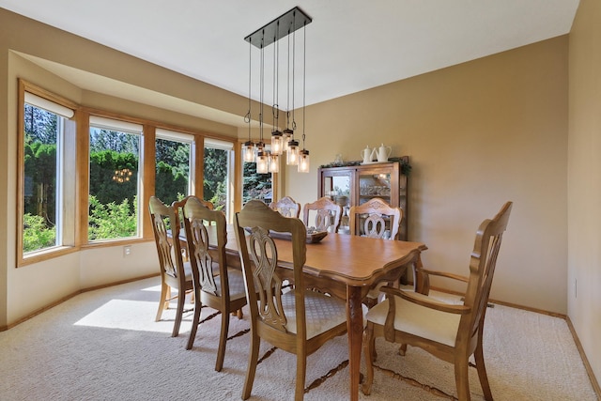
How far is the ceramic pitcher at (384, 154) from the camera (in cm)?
348.0
